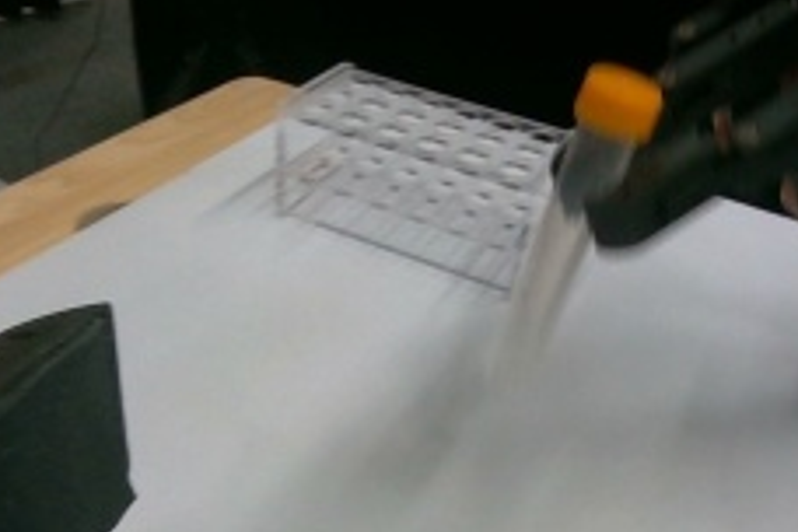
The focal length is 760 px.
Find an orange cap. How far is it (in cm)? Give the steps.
Location: (617, 106)
Opposite edges: (582, 90), (658, 115)
Apparent span = √((658 - 582)² + (115 - 90)²) = 80 px
Physical span ≈ 2.1 cm
Depth = focal length · physical span / apparent span = 760 · 2.1 / 80 = 19.9 cm
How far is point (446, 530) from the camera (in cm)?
30.1
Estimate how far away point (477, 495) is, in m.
0.316
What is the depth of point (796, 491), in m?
0.336
